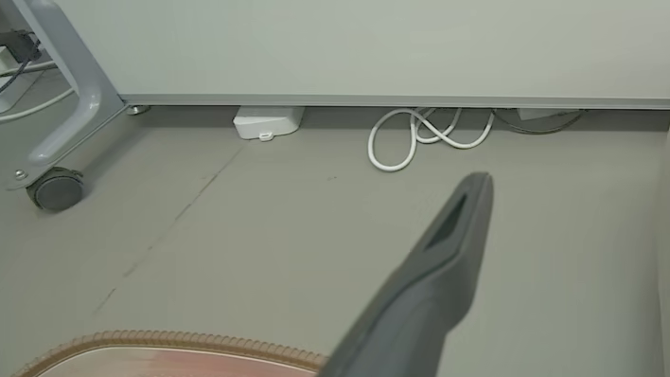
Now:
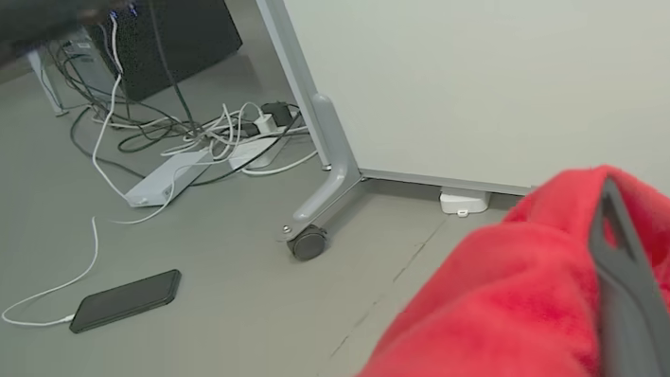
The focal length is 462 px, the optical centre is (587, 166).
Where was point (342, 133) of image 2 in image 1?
[83, 49]
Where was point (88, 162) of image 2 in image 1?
out of view
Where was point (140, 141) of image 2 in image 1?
out of view
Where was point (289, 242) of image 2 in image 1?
[26, 190]
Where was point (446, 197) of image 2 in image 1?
[242, 119]
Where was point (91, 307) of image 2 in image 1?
out of view
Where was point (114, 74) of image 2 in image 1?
out of view
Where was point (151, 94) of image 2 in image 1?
out of view
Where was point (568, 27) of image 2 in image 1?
out of view
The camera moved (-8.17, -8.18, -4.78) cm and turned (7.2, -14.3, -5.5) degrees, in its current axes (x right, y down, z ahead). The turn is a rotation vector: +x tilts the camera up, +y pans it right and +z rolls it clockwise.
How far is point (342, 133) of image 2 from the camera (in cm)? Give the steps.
Same point in image 1: (83, 49)
Lens distortion: too large to triangulate
Depth: about 88.5 cm
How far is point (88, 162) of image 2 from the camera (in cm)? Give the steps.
Same point in image 1: out of view, so can't triangulate
Depth: about 118.6 cm
